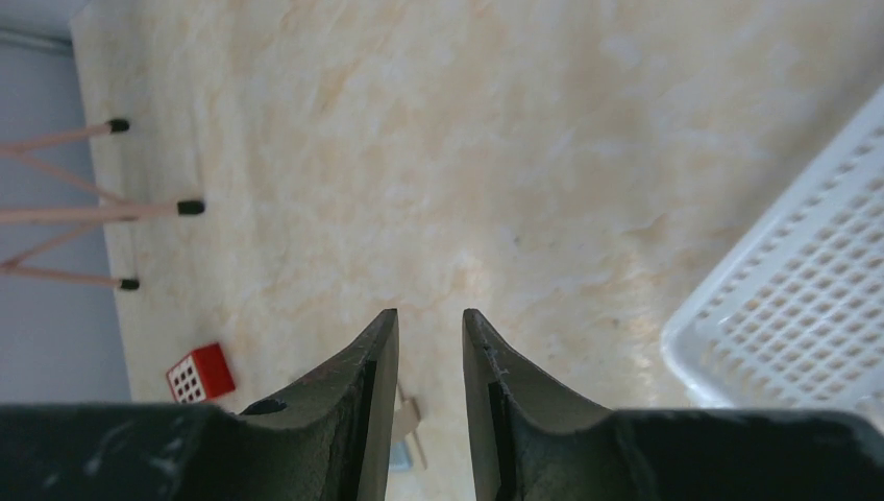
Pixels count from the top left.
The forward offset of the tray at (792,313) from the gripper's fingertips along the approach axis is 1.7 in.
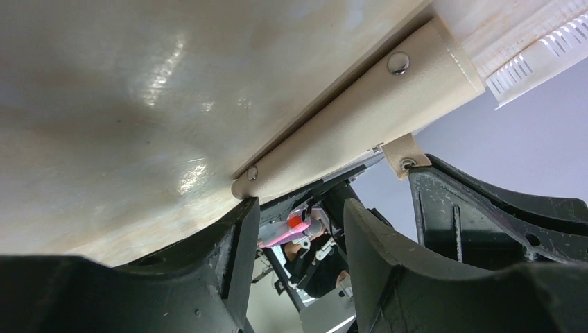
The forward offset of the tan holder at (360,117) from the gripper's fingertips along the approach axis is 0.3 in.
